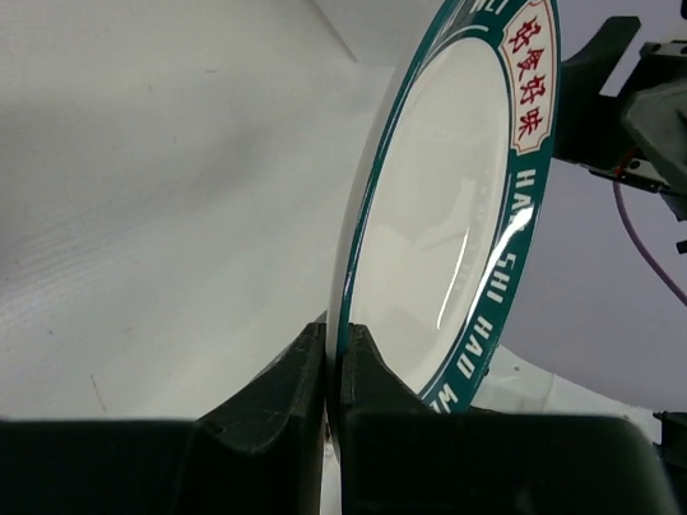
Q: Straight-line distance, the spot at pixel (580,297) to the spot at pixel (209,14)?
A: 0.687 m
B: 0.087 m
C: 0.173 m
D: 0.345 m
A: A
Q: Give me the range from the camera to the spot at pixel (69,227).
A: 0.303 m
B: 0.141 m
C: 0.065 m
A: A
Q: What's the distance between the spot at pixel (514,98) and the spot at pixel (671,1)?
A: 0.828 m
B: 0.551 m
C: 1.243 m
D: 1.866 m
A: B
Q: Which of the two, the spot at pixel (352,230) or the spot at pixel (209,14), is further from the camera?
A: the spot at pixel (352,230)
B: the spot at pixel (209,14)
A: B
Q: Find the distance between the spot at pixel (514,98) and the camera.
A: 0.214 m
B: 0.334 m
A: A
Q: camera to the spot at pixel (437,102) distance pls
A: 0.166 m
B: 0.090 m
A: A
